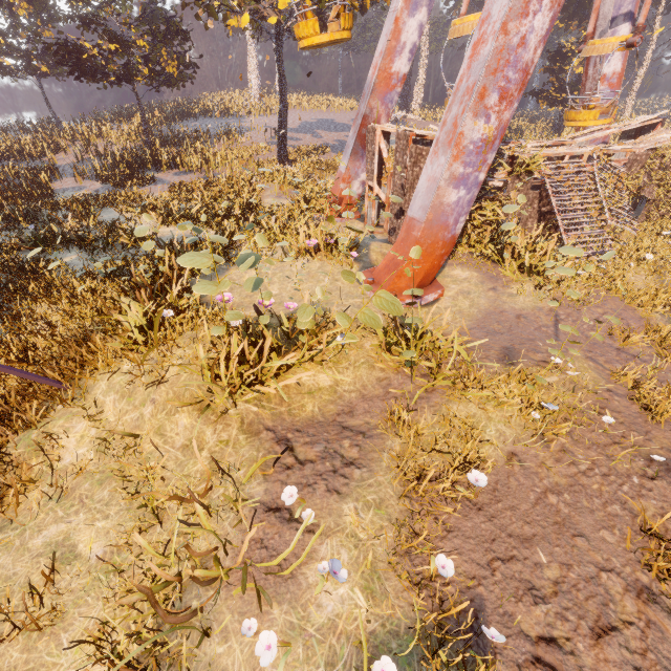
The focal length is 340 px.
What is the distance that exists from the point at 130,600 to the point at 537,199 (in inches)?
609

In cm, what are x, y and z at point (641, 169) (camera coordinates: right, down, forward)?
(1181, -642, 1297)

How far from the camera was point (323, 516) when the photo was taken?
4.43m

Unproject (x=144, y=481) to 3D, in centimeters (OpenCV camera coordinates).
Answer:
(-309, 236, 542)

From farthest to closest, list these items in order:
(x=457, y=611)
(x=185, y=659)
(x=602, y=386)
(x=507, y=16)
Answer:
(x=507, y=16)
(x=602, y=386)
(x=457, y=611)
(x=185, y=659)

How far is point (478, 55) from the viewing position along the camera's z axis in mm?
7977

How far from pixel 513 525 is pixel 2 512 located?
7470mm

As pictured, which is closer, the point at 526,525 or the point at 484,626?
the point at 484,626

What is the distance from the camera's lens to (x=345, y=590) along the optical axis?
3789 mm

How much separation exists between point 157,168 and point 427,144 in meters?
18.6

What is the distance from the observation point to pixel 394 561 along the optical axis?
4102mm

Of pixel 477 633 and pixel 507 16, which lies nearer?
pixel 477 633

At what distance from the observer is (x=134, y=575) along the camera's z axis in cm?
417

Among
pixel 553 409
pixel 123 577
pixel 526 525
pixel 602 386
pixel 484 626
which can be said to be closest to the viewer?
pixel 484 626

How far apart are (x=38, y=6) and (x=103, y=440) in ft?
123

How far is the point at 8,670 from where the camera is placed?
3623 mm

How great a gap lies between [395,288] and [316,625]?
8003 mm

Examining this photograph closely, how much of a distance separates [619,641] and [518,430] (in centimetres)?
271

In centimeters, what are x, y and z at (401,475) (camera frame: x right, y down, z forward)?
(94, 200, 480)

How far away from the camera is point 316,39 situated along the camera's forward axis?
9.52 m

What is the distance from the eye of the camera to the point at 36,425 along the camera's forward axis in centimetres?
596

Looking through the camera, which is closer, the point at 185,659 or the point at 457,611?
the point at 185,659

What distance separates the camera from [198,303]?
8.47 meters
